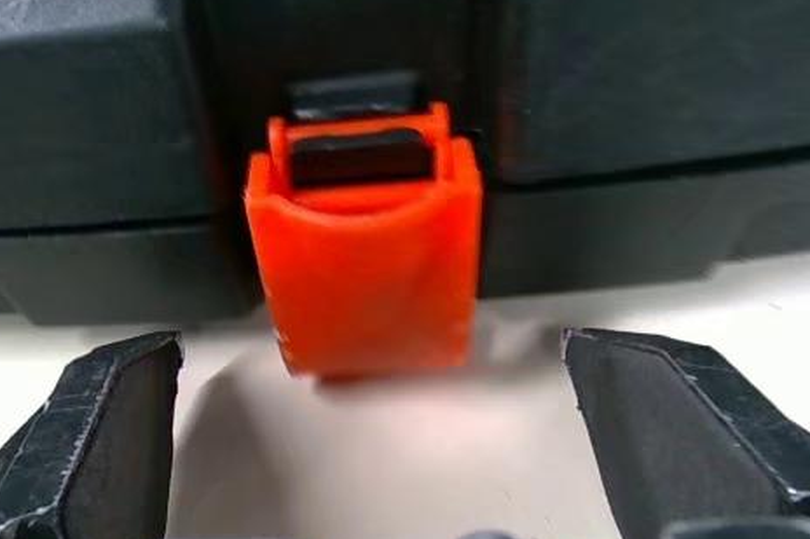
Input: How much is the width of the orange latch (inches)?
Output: Roughly 1.1 inches.
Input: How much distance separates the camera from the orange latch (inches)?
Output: Its depth is about 3.4 inches.
